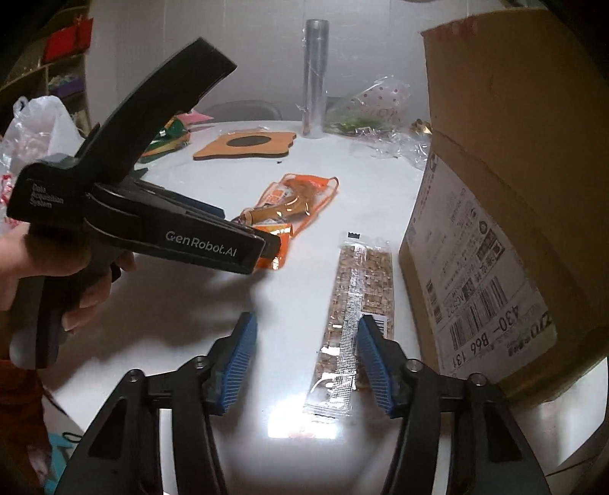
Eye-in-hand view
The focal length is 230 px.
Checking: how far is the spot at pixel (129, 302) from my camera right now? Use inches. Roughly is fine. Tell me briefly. Seen from the camera, the spot at pixel (129, 302) lies at a depth of 7in.
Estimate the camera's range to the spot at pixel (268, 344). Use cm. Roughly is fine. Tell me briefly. The spot at pixel (268, 344) sits 16cm from the camera.
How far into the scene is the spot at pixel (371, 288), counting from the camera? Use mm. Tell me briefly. The spot at pixel (371, 288) is at a depth of 185mm.
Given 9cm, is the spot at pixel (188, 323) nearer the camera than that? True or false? false
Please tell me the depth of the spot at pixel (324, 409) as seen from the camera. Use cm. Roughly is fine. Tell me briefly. Seen from the camera, the spot at pixel (324, 409) lies at a depth of 12cm.
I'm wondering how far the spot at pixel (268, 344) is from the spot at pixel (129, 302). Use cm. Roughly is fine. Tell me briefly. The spot at pixel (129, 302) and the spot at pixel (268, 344) sit about 14cm from each other.
